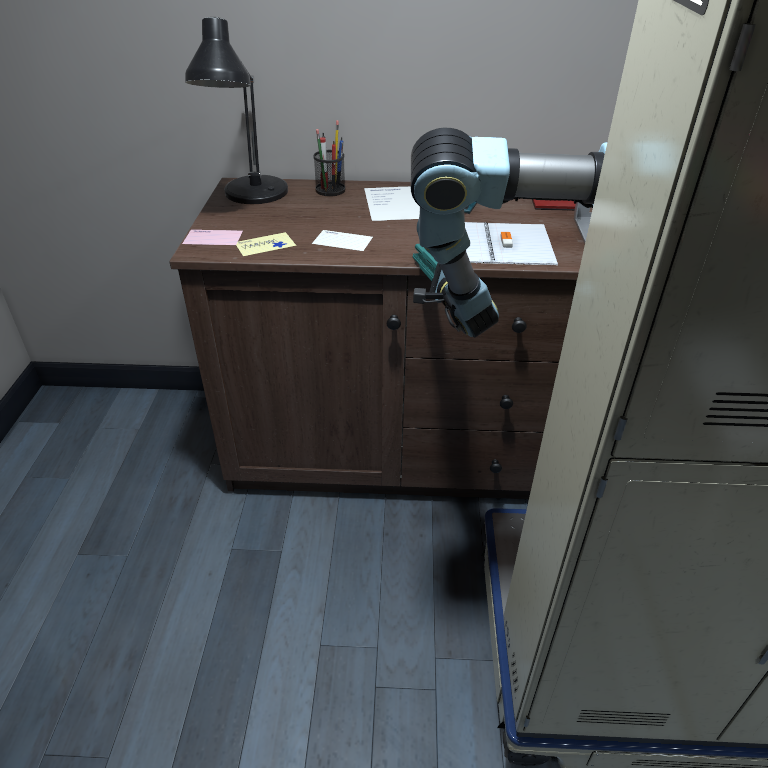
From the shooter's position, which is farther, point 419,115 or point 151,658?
point 419,115

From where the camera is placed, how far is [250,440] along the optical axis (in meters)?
1.82

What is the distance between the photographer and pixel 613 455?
773 millimetres

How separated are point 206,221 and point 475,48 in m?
0.80

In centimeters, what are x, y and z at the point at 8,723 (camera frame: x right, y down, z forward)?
(-83.6, 75.6, 144.1)

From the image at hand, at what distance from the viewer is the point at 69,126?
70.51 inches

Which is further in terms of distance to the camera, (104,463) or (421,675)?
(104,463)

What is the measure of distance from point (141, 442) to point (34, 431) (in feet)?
1.24

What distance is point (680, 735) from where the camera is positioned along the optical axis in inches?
48.07

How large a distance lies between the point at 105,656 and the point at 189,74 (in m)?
1.34

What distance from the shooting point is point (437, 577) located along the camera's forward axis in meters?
1.74

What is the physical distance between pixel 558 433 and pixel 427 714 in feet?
2.77

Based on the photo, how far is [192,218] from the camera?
1.95m

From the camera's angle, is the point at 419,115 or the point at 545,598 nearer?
the point at 545,598

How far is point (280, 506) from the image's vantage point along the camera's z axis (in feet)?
6.34

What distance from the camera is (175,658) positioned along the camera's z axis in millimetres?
1561

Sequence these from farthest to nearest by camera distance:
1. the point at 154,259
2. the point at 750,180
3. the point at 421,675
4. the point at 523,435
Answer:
1. the point at 154,259
2. the point at 523,435
3. the point at 421,675
4. the point at 750,180

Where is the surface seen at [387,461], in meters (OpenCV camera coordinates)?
(0.010, 0.220, 1.838)

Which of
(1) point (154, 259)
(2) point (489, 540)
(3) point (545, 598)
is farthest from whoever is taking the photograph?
(1) point (154, 259)

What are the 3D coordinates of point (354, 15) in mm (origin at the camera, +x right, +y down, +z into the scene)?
(-73, -907, 1592)

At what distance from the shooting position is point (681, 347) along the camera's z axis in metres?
0.67

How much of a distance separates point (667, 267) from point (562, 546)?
0.47m

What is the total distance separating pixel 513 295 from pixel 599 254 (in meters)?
0.69
